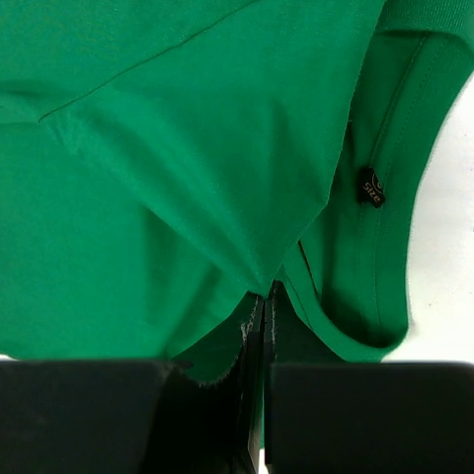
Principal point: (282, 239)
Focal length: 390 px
Question: Can you work out the 3D position of the small black tag relative to the camera? Please use x right, y down, z forward and give the numbers in centimeters.
Answer: 4.3, -2.6, 19.1

